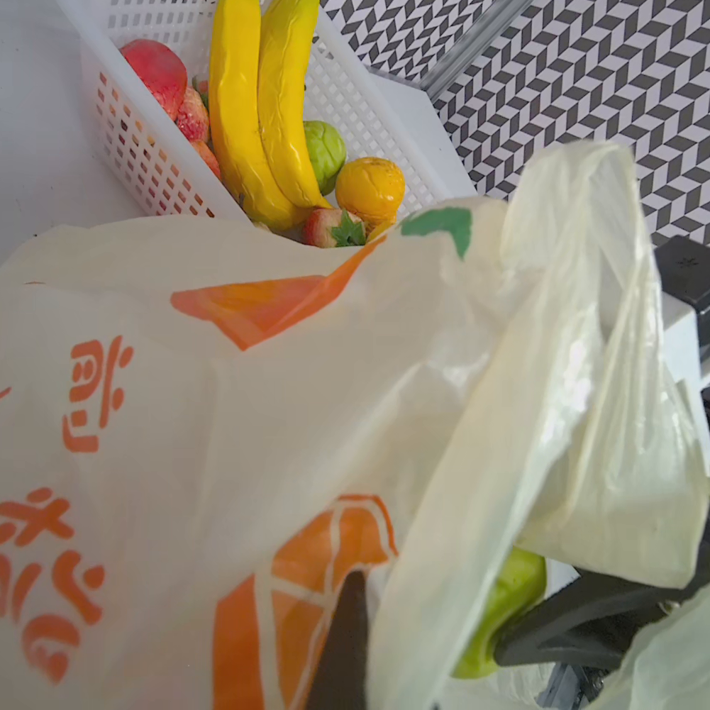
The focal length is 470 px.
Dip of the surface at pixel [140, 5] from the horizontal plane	78 deg
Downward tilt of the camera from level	43 deg
